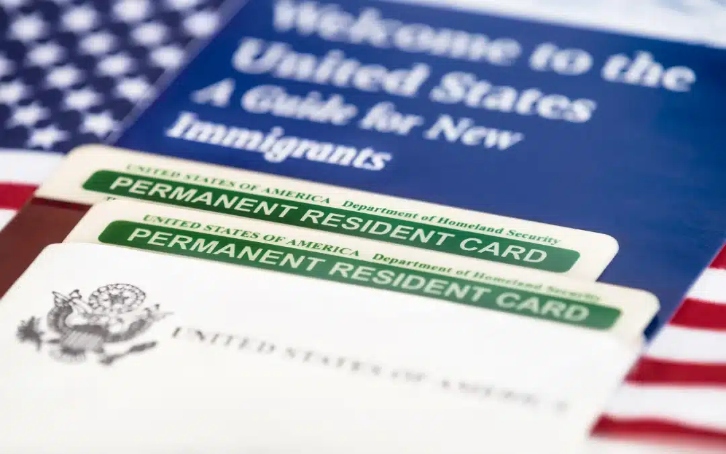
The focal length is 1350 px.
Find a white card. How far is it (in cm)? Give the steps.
Location: (327, 210)
Endpoints: (62, 167), (610, 254)
Apparent span = sqrt((610 - 62)^2 + (254 - 167)^2) = 555 px
Real span ≈ 8.4 cm
Depth = focal length * real span / apparent span = 1350 * 8.4 / 555 = 20.4 cm
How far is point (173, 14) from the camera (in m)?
0.26
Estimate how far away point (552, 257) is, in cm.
19.3
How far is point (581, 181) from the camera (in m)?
0.21
